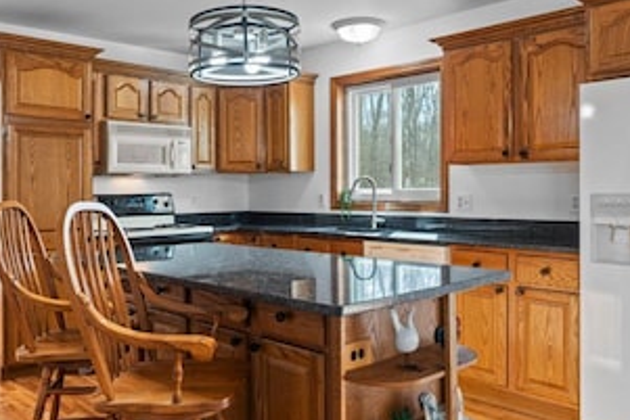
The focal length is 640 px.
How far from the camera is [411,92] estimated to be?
4.87 m

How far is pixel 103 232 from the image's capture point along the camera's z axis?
7.22ft

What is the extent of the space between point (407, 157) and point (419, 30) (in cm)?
93

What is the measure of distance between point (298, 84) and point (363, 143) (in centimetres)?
73

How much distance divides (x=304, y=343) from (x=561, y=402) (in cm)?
181

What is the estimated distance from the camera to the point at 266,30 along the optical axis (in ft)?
7.93

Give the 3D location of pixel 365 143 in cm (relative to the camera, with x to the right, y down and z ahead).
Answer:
(39, -55, 520)

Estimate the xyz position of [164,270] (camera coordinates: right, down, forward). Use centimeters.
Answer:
(-58, 23, 241)

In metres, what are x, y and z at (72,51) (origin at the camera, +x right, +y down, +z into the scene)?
(-1.59, -1.04, 4.06)

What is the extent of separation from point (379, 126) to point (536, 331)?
224cm

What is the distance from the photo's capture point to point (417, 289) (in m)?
1.98

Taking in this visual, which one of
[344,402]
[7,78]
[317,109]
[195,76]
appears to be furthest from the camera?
[317,109]

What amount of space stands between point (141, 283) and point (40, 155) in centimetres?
222

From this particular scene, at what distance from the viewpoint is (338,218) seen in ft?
17.2

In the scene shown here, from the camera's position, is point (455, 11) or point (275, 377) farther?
point (455, 11)

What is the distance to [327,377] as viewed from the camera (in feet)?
6.53

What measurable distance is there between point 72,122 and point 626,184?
323 centimetres

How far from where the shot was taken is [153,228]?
495 cm

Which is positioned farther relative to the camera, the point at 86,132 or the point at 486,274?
the point at 86,132

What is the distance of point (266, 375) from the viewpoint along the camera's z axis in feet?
7.17

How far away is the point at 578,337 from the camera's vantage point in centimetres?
318

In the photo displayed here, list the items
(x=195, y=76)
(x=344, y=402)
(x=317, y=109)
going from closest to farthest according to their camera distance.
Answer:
(x=344, y=402) → (x=195, y=76) → (x=317, y=109)

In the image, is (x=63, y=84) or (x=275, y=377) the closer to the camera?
(x=275, y=377)
